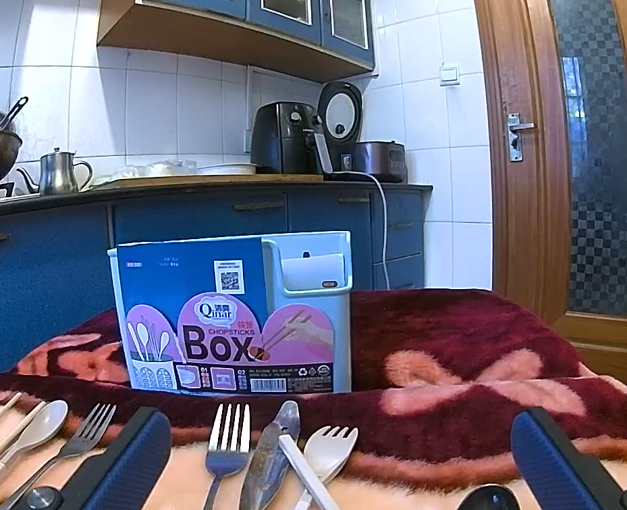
I want to know how far point (200, 315) is from the camera.
[a] 0.28 m [b] 0.42 m [c] 0.13 m [d] 0.19 m
Answer: a
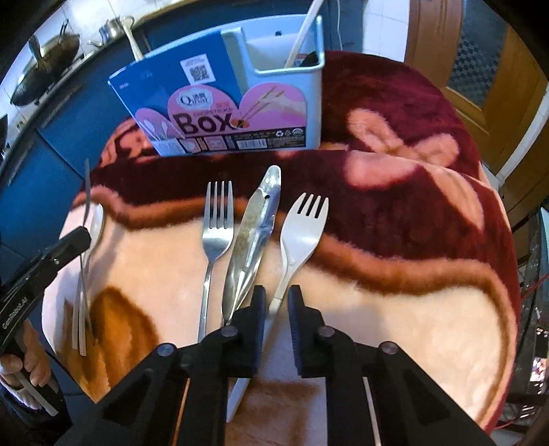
I want to know how far point (445, 205) is from the camera.
[a] 0.13 m [b] 0.09 m
Answer: a
